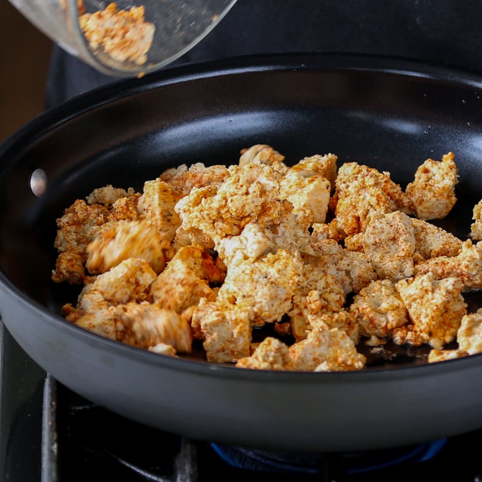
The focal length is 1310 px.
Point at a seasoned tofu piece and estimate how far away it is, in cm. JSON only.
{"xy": [235, 202], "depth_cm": 55.4}
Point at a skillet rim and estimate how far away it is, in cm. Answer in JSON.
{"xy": [326, 62], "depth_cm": 65.2}
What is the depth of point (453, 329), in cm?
54.4
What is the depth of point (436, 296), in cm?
54.1
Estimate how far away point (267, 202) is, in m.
0.561
